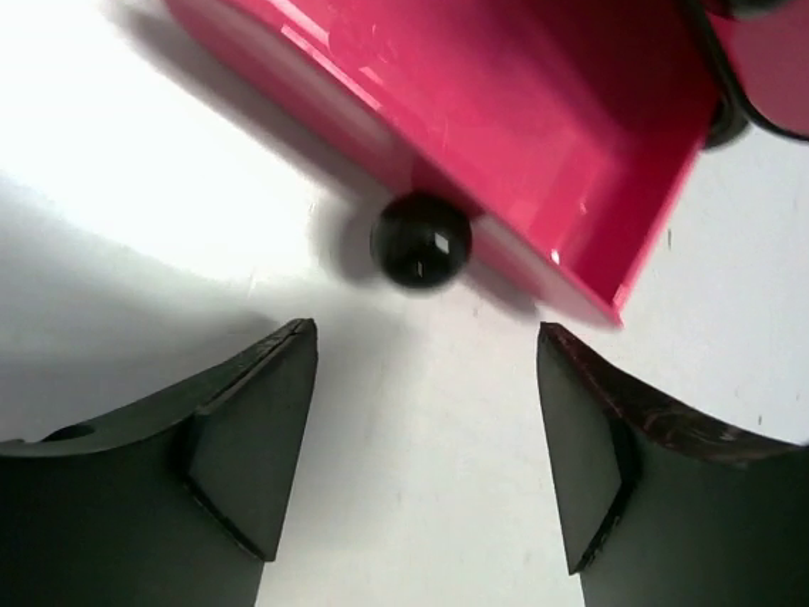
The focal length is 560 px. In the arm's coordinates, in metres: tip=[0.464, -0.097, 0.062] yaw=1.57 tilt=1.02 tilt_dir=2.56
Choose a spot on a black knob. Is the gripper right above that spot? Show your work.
Black knob: pixel (421, 236)
Where the gripper would land: (343, 313)
Offset right in the image ≈ 0.004 m
Offset up in the image ≈ 0.026 m
Image right, in the arm's axes = (cos(yaw), sin(yaw)) = (cos(1.57), sin(1.57)) = (0.001, 1.000)
Image up, in the arm's axes = (-sin(yaw), cos(yaw)) = (-1.000, 0.001)
Move = offset right · image right + offset up · image up = 0.004 · (0.001, 1.000) + 0.026 · (-1.000, 0.001) = (-0.026, 0.004) m
Goal = tip + move = (0.464, -0.097) + (-0.026, 0.004) = (0.438, -0.093) m
Length of the move = √((-0.026)² + 0.004²) = 0.026 m
Lined up (within 0.02 m)? 0.026 ≥ 0.02, so no
